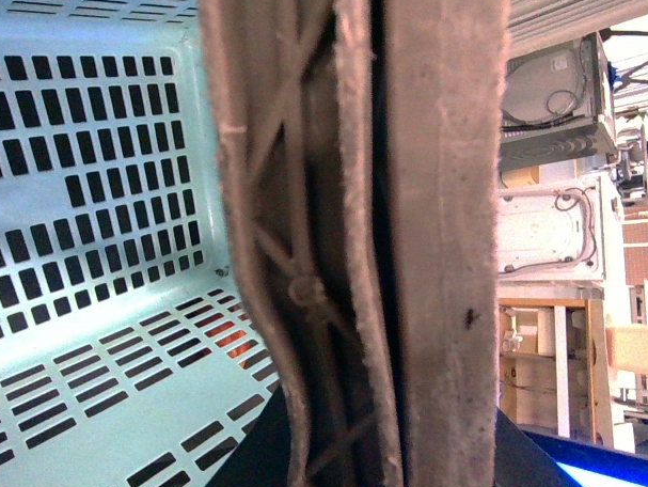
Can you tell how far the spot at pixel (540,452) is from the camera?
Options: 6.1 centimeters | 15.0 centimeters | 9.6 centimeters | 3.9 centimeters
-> 6.1 centimeters
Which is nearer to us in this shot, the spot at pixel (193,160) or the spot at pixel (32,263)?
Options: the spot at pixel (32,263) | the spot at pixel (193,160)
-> the spot at pixel (32,263)
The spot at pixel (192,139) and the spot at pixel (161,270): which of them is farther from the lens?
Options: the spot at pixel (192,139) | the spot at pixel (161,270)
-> the spot at pixel (192,139)
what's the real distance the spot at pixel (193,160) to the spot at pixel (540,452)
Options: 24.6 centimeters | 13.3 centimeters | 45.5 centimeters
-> 24.6 centimeters
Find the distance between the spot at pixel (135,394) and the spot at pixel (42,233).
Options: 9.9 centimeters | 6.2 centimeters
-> 9.9 centimeters
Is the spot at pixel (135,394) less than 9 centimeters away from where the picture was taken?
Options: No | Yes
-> No
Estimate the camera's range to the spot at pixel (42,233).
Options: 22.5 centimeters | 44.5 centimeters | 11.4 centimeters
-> 22.5 centimeters
